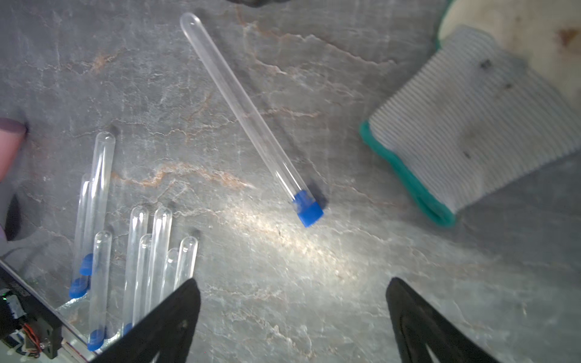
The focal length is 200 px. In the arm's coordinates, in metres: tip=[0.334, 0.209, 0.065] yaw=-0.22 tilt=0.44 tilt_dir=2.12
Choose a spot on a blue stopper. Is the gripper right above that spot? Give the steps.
Blue stopper: pixel (309, 212)
Spot straight below the gripper: (316, 240)
Gap right in the picture ≈ -0.003 m
Gap up in the picture ≈ 0.023 m
Picture right, in the arm's axes = (cos(yaw), sin(yaw)) = (cos(-0.22), sin(-0.22)) = (0.976, -0.218)
Picture up, in the arm's axes = (-sin(yaw), cos(yaw)) = (0.218, 0.976)
Move = gap right * picture right + gap up * picture up = -0.003 * (0.976, -0.218) + 0.023 * (0.218, 0.976) = (0.002, 0.023) m
Target = tip + move = (0.334, 0.209) + (0.002, 0.023) = (0.336, 0.232) m
Length of the move = sqrt(0.002^2 + 0.023^2) = 0.023 m
Lined up (within 0.02 m)? 0.023 >= 0.02, so no
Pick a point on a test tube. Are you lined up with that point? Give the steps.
Test tube: pixel (103, 150)
Spot straight below the gripper: (316, 240)
Gap right in the picture ≈ -0.214 m
Gap up in the picture ≈ 0.057 m
Picture right, in the arm's axes = (cos(yaw), sin(yaw)) = (cos(-0.22), sin(-0.22)) = (0.976, -0.218)
Picture up, in the arm's axes = (-sin(yaw), cos(yaw)) = (0.218, 0.976)
Move = gap right * picture right + gap up * picture up = -0.214 * (0.976, -0.218) + 0.057 * (0.218, 0.976) = (-0.196, 0.102) m
Target = tip + move = (0.334, 0.209) + (-0.196, 0.102) = (0.138, 0.311) m
Length of the move = sqrt((-0.196)^2 + 0.102^2) = 0.221 m
Lined up (within 0.02 m)? 0.221 >= 0.02, so no
